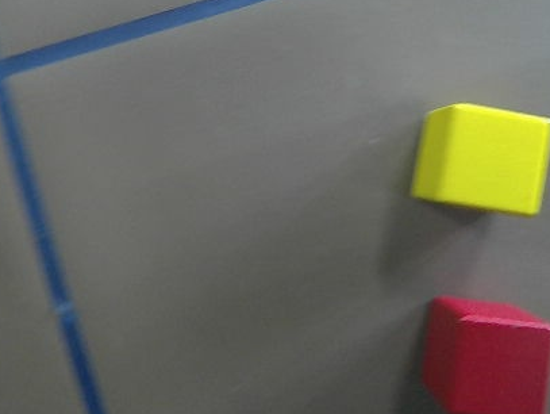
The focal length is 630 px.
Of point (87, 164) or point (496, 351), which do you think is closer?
point (496, 351)

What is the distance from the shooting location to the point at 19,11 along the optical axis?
335mm

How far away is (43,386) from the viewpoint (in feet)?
1.135

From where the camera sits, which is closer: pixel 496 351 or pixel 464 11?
pixel 496 351

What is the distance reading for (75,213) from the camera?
13.48 inches

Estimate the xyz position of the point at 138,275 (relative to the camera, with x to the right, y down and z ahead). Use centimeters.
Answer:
(-7.4, 3.7, 34.6)

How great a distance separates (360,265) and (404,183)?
5.2 centimetres

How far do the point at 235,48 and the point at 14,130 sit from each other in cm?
12.7

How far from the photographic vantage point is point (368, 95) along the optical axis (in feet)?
1.141

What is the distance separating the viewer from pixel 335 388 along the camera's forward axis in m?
0.355

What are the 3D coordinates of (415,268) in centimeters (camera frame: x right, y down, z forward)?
(7.9, 3.4, 35.4)

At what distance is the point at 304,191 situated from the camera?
34.9 centimetres

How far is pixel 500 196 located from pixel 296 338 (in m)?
0.134

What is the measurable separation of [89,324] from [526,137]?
24.6 cm

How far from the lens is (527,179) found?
11.96 inches

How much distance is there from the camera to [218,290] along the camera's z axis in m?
0.349

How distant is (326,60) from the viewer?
1.133ft

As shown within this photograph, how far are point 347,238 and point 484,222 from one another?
7.8 cm

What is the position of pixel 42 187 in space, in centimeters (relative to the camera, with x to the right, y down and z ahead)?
(-12.5, -1.1, 34.1)

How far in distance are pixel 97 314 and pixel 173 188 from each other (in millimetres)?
79
